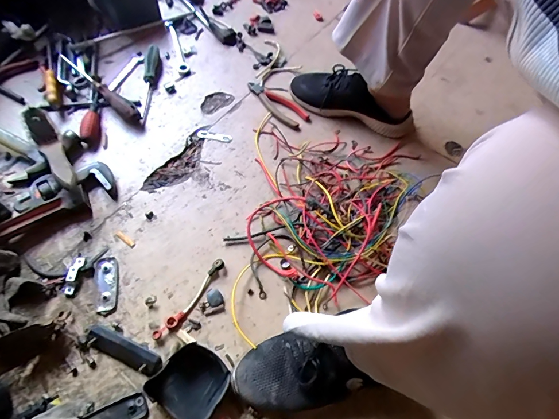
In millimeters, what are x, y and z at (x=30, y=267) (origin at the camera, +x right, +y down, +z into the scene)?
(-377, 88, 537)

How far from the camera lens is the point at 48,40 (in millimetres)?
762

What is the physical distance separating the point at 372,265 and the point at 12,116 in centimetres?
68.3

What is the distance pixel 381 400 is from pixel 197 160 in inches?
19.04

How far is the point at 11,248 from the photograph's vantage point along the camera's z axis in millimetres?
541

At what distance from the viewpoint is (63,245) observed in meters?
0.56

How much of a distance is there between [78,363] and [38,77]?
21.63 inches

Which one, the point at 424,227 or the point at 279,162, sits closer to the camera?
the point at 424,227

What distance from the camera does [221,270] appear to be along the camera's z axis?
1.787ft

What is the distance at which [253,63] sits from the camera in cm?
78.5

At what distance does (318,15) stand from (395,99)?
15.54 inches

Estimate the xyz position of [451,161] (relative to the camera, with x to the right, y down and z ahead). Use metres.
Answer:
(0.332, -0.092, 0.682)

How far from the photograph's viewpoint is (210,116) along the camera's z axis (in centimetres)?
70.3

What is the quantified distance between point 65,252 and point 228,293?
26.4 centimetres

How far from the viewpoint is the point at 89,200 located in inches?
23.65

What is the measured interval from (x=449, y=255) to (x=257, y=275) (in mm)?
426

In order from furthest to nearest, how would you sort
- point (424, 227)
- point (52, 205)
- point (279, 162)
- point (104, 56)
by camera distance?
point (104, 56)
point (279, 162)
point (52, 205)
point (424, 227)

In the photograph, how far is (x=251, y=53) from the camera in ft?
2.64

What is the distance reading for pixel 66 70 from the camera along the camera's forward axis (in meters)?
0.71

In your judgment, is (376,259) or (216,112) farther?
(216,112)

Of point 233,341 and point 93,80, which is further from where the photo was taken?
point 93,80

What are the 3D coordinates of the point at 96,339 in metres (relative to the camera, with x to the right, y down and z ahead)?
(-0.249, 0.177, 0.482)

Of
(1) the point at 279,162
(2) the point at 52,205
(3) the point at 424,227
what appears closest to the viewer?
(3) the point at 424,227
